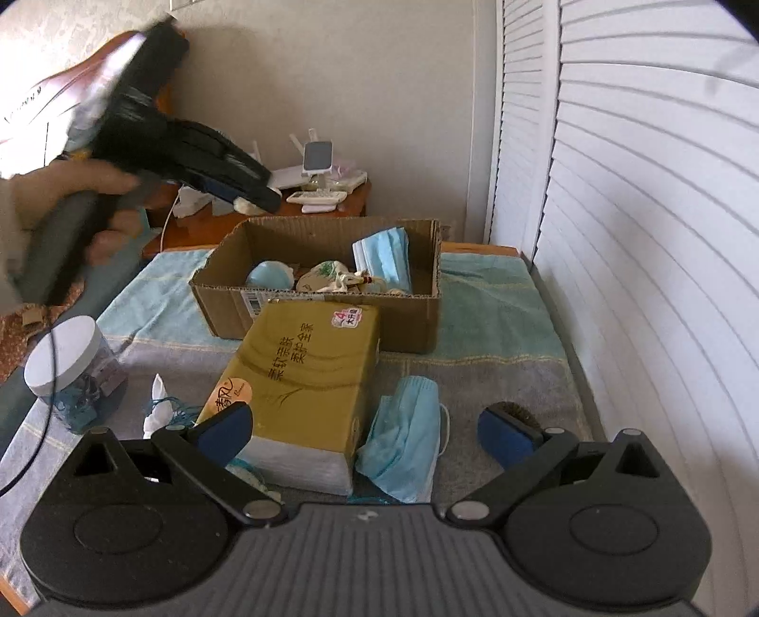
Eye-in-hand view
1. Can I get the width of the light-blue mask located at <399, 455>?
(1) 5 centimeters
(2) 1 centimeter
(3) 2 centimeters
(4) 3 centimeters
1
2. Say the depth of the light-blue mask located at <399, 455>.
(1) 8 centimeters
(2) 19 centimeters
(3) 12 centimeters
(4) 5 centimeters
2
